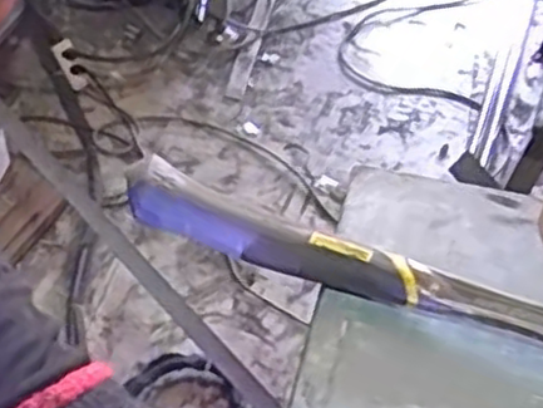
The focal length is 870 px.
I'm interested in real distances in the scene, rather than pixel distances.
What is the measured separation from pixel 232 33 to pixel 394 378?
1.830 metres

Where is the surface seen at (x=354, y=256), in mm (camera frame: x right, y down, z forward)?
(44, 28, 469)

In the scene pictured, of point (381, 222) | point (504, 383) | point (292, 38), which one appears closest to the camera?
point (504, 383)

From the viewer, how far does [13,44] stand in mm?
2166

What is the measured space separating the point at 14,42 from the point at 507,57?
1.253m

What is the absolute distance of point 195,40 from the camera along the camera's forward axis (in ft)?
7.056

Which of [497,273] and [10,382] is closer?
[10,382]

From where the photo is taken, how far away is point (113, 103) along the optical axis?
199.4cm

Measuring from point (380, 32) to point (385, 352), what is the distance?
189.1cm

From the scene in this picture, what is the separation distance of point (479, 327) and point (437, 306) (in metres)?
0.024

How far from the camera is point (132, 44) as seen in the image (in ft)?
7.205

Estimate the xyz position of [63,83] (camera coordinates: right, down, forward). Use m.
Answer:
(-0.487, -0.281, 2.020)

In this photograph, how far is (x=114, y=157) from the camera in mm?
1851

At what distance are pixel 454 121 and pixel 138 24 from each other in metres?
0.852

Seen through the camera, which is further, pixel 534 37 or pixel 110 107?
pixel 534 37

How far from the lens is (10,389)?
0.233 metres

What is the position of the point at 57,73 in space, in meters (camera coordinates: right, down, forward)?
(-0.504, -0.307, 2.030)

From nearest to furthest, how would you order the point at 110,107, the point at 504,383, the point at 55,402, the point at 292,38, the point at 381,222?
the point at 55,402, the point at 504,383, the point at 381,222, the point at 110,107, the point at 292,38

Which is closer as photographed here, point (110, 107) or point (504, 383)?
point (504, 383)

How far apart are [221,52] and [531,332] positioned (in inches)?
69.45

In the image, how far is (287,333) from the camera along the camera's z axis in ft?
5.148

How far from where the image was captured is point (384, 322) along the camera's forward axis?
468 mm

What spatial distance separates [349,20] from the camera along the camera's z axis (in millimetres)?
2299
